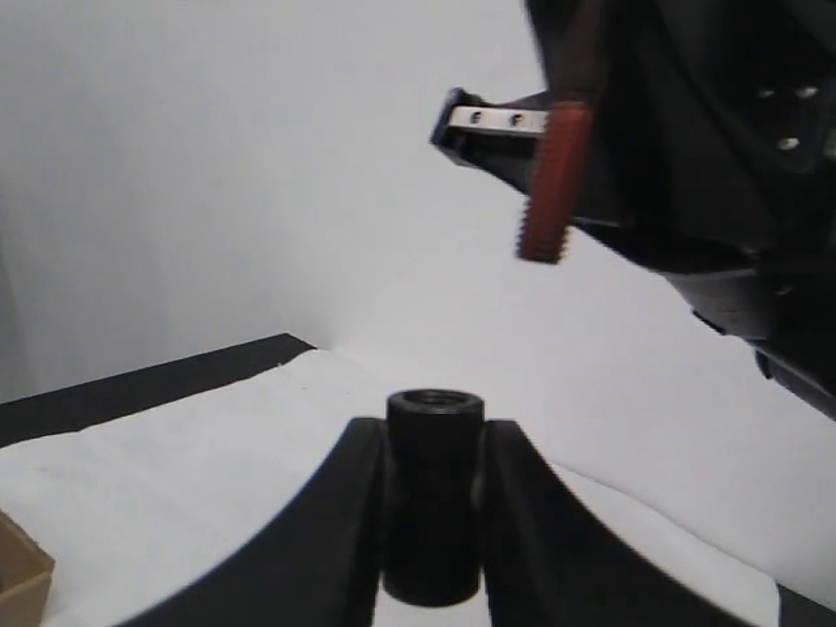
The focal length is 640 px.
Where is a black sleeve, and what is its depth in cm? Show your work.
Pixel: (434, 511)
Opposite edges: (396, 497), (477, 499)
Size in the image = sqrt((477 - 396)^2 + (499 - 497)^2) = 81 px
True size ≈ 1.3 cm
Distance = focal length * true size / size in the image = 640 * 1.3 / 81 = 10.3 cm
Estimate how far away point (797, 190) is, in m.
0.134
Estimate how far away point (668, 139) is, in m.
0.134
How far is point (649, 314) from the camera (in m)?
0.656
